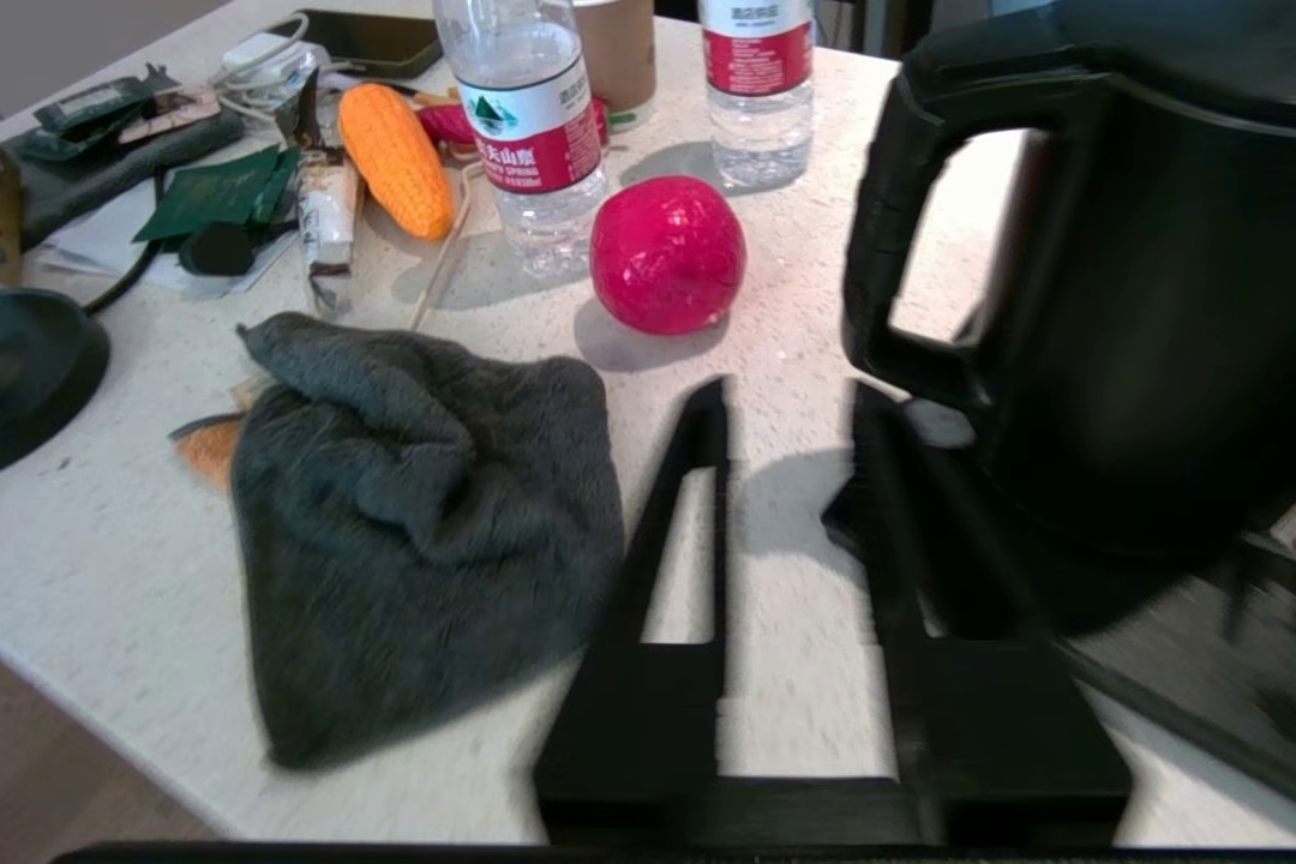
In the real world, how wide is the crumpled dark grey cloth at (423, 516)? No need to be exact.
17 cm

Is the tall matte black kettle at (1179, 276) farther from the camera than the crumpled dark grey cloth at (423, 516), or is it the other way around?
The crumpled dark grey cloth

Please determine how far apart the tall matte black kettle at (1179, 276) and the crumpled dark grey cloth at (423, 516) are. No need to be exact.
29 cm

